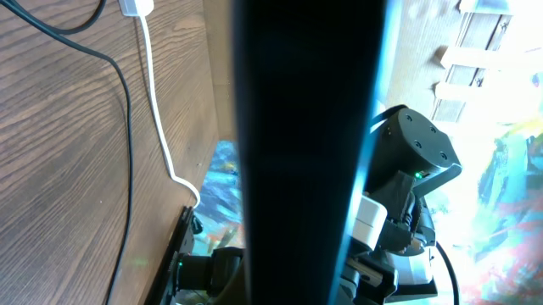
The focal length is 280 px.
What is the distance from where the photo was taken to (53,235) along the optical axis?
27.2cm

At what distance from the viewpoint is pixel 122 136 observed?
1.267 ft

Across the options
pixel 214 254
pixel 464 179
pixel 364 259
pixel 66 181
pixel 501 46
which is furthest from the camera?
pixel 464 179

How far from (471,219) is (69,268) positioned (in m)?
1.461

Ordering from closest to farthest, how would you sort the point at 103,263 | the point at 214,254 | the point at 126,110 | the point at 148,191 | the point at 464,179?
1. the point at 103,263
2. the point at 126,110
3. the point at 148,191
4. the point at 214,254
5. the point at 464,179

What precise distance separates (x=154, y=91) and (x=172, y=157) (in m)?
0.146

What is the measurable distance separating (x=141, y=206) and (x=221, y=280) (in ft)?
0.617

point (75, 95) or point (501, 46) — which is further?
point (501, 46)

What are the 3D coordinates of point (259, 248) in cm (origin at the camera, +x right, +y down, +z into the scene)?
(-0.3, 1.8, 5.3)

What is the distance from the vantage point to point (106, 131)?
0.351 m

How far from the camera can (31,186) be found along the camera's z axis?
246mm

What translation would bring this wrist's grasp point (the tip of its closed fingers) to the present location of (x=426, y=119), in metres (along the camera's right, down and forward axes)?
(0.131, -0.062, 0.137)

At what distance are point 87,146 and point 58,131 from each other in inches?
1.75

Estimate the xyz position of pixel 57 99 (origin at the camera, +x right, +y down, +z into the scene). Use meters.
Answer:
(-0.215, -0.054, 0.272)

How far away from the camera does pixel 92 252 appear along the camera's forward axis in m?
0.330

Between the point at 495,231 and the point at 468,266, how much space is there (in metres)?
0.269

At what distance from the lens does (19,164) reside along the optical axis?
23.4 centimetres

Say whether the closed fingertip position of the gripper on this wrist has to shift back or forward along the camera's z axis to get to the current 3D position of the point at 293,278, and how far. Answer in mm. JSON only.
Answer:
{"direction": "back", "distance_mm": 40}

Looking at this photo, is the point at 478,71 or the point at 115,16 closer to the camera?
the point at 115,16

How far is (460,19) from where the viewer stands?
0.780 metres

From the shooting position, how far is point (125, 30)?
0.387 metres

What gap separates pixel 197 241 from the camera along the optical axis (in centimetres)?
67.2

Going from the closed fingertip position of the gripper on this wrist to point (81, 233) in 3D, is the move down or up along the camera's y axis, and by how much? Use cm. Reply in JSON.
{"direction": "down", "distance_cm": 5.8}

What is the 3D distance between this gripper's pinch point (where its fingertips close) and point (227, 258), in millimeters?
448

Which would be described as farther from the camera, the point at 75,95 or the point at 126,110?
the point at 126,110

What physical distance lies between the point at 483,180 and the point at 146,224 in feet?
4.106

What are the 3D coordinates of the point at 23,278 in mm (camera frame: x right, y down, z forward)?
(-219, 110, 240)
